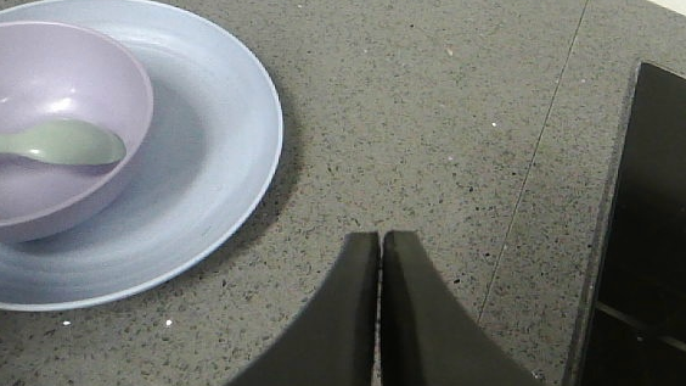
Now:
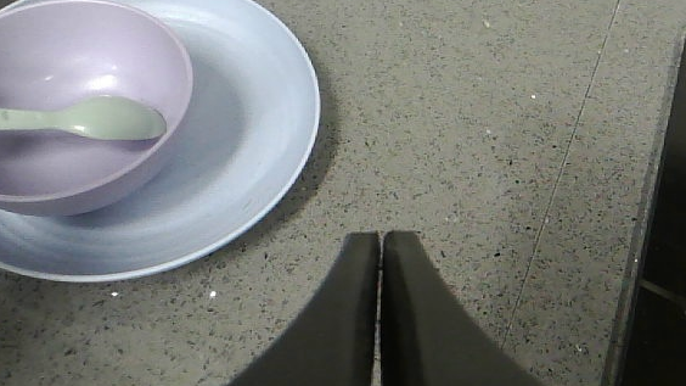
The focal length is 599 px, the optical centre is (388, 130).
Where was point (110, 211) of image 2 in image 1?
[63, 237]
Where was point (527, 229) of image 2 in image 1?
[486, 256]
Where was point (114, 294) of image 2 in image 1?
[66, 323]
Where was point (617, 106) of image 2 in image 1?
[574, 134]
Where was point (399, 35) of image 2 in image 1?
[364, 62]
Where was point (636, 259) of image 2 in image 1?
[591, 286]
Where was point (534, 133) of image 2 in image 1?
[494, 160]
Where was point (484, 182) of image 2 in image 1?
[445, 208]
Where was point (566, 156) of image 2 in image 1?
[524, 183]
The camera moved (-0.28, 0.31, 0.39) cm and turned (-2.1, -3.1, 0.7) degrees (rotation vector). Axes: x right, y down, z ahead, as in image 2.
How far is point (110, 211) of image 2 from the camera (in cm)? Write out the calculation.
Match in image 1: (63, 237)
Lens distortion: small
Corrected for the turn = (63, 237) rotated by (2.1, 3.1, -0.7) degrees = (107, 216)
Parallax in y = 216 − 211 = 5 px, too small to triangulate
Estimated depth ≈ 32.0 cm
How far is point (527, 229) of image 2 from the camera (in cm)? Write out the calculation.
Match in image 1: (486, 256)
Lens distortion: small
Corrected for the turn = (486, 256) rotated by (2.1, 3.1, -0.7) degrees = (520, 233)
Parallax in x = 520 − 527 = -7 px, too small to triangulate
Estimated depth ≈ 36.2 cm
